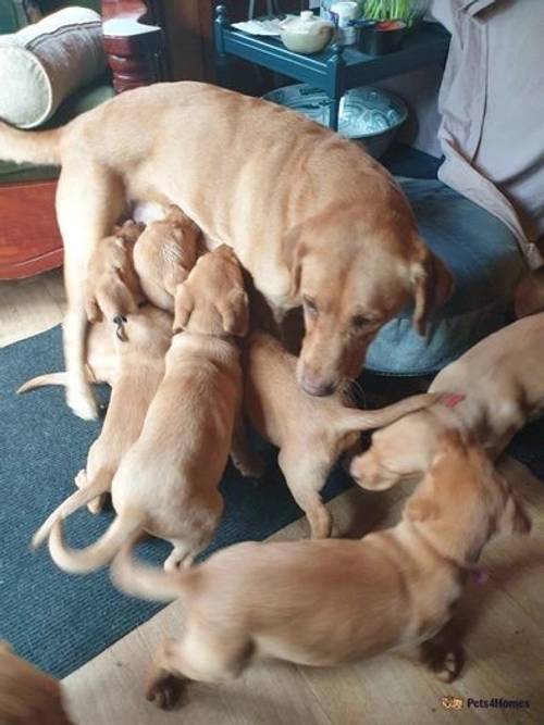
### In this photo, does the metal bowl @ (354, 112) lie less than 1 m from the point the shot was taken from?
no

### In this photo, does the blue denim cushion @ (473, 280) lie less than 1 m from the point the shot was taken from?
no

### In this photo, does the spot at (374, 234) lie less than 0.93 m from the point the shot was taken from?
no

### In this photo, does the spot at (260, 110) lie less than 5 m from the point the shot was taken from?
yes

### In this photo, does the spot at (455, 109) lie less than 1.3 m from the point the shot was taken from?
no

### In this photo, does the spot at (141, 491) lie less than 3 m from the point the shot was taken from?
yes

